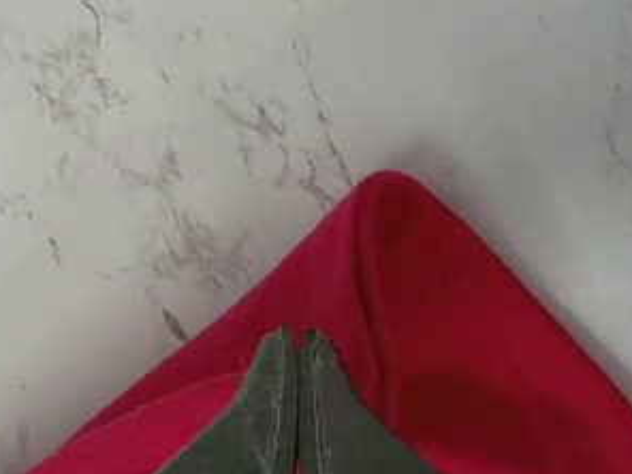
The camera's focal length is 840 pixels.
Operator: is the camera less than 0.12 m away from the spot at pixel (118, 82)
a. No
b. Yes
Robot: a
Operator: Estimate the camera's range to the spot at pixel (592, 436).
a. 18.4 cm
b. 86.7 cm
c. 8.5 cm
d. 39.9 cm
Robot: a
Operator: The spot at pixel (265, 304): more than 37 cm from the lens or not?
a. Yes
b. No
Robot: b
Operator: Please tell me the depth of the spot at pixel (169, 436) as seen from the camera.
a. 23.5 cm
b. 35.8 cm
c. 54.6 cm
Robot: a
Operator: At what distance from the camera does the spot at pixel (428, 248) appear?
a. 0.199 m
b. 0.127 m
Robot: a
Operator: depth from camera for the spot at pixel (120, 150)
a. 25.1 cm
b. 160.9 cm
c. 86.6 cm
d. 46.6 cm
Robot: a
